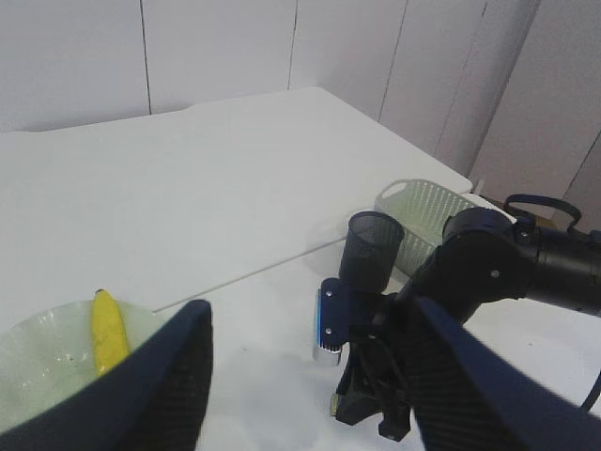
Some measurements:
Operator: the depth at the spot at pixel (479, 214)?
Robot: 41.4 cm
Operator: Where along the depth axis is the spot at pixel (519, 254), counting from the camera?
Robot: 38.0 cm
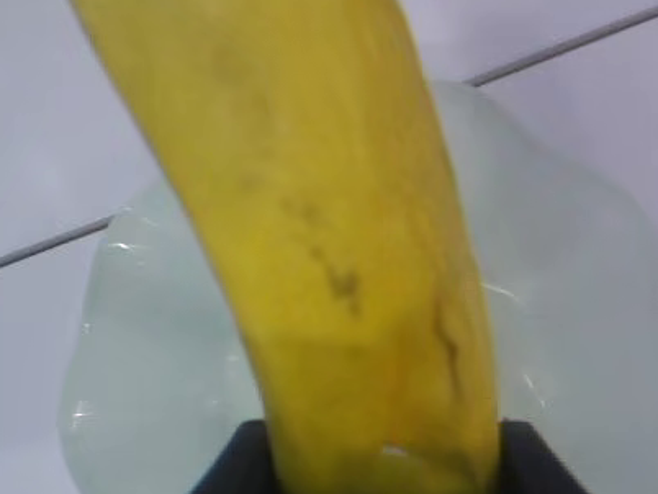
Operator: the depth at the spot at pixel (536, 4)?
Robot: 34.9 cm
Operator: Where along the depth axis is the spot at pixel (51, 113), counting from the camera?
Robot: 38.8 cm
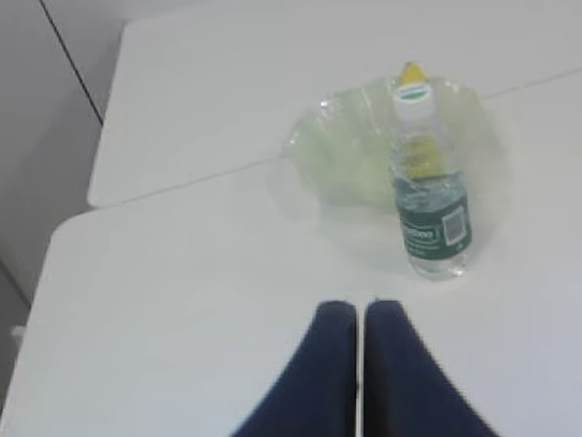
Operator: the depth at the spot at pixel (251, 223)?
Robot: 75.6 cm
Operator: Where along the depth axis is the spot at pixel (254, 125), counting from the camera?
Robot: 91.5 cm
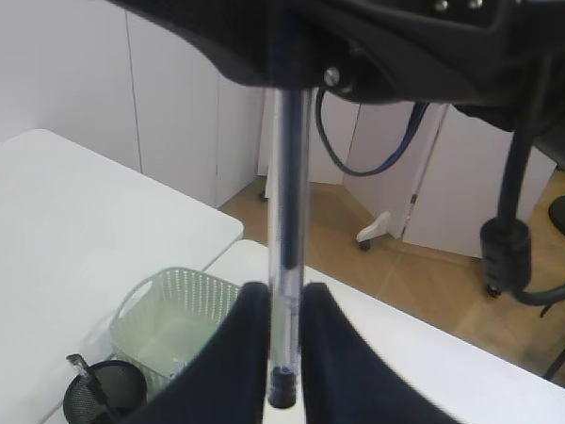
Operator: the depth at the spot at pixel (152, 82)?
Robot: 134.8 cm
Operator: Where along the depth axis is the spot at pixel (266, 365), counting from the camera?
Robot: 10.6 cm
